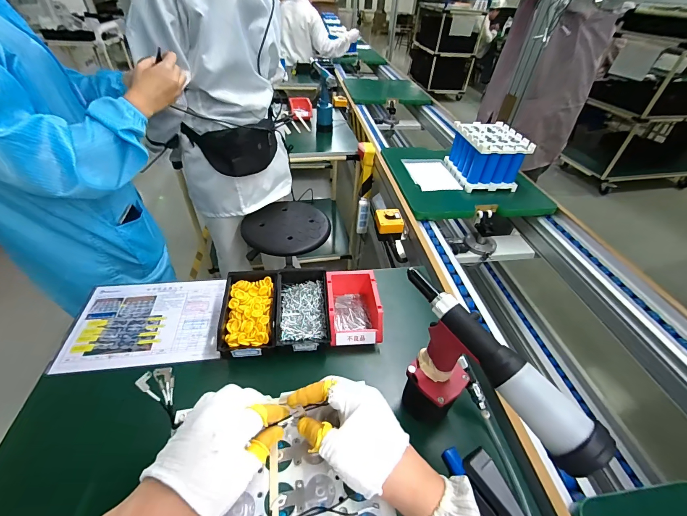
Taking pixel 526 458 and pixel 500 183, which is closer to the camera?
pixel 526 458

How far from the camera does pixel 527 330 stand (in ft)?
3.593

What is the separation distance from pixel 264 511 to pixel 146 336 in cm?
45.2

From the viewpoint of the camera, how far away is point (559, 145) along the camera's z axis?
1463mm

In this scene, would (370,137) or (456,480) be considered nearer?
(456,480)

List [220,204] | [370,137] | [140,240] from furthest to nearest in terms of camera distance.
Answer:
[370,137], [220,204], [140,240]

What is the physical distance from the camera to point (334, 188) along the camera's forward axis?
82.58 inches

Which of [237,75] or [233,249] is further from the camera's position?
[233,249]

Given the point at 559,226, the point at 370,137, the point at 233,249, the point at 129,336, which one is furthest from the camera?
the point at 370,137

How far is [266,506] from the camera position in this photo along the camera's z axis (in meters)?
0.320

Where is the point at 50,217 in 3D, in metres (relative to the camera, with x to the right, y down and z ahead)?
(-0.606, -0.083, 0.637)

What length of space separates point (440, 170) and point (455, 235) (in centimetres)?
45.2

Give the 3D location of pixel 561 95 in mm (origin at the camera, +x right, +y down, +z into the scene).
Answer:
(892, -667, 1263)

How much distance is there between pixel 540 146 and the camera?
4.791 feet

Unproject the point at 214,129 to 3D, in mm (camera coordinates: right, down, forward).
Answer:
(-399, -397, 951)

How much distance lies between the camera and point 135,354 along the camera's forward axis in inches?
23.36

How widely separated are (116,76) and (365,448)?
0.947m

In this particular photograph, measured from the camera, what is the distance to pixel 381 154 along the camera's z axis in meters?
1.254

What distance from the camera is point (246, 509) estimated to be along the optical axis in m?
0.321

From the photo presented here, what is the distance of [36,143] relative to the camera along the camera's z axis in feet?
1.591

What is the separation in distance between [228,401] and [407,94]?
273.0 centimetres

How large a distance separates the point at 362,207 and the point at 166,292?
0.910 m

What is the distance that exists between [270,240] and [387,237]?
15.63 inches
